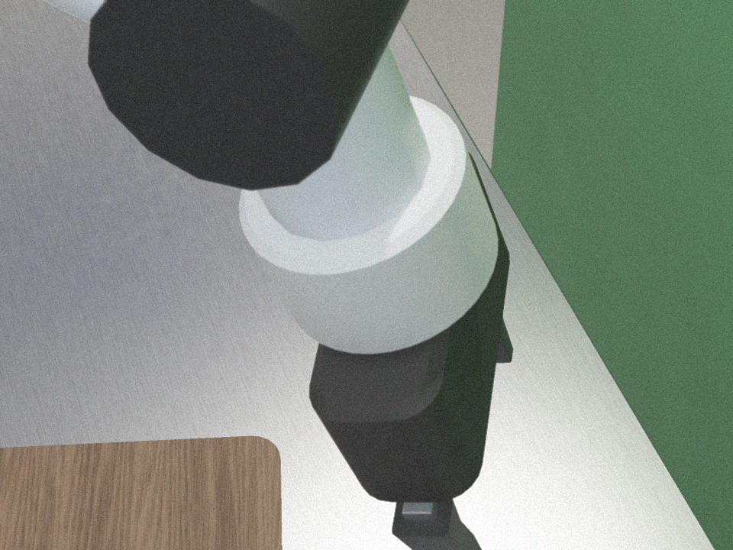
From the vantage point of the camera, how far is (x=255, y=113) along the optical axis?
0.361 m

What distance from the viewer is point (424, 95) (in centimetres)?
85.5

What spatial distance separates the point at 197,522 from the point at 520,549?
0.489ft

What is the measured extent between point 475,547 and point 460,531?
0.024 metres

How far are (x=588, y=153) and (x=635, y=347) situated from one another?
14.2 cm

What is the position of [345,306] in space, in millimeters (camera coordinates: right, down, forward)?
(-6, 9, 428)

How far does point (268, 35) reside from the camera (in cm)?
34.0

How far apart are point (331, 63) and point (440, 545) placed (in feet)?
0.669

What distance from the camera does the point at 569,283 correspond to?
111.2 cm

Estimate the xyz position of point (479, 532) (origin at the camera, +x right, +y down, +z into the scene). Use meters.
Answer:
(0.052, 0.118, 0.659)

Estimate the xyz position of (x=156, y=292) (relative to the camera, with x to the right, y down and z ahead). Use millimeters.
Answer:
(-111, 9, 755)

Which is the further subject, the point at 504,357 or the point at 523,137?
the point at 523,137

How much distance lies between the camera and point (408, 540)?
48.6 centimetres

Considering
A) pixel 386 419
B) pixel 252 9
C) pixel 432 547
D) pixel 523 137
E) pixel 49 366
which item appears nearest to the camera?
pixel 252 9

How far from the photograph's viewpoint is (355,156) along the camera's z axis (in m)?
0.396

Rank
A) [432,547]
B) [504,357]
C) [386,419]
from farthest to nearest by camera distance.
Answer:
1. [504,357]
2. [432,547]
3. [386,419]

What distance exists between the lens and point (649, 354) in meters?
1.000

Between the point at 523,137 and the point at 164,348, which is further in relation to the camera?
the point at 523,137

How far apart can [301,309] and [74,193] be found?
0.393 m

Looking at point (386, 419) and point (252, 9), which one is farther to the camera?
point (386, 419)

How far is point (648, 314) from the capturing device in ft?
3.226

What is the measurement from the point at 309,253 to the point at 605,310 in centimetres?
66.8

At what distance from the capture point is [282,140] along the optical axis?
36.5cm
